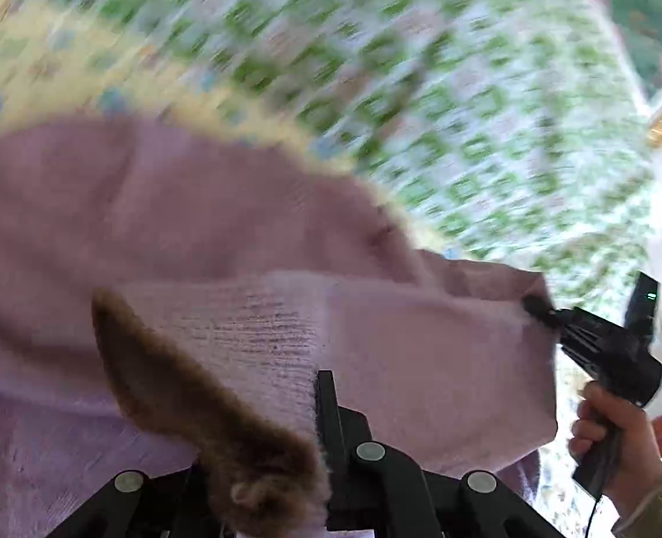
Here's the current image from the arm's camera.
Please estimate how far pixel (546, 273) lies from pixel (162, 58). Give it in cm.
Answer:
Approx. 67.9 cm.
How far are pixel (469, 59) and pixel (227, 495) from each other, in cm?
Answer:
Approx. 40.6 cm.
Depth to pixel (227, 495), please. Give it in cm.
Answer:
Approx. 6.2 cm.
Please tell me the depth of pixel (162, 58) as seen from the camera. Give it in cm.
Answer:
Approx. 28.0 cm.
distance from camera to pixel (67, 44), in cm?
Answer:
Approx. 21.1 cm.
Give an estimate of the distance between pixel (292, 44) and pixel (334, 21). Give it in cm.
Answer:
Approx. 4.8 cm.
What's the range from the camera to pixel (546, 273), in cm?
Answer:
Approx. 59.0 cm.
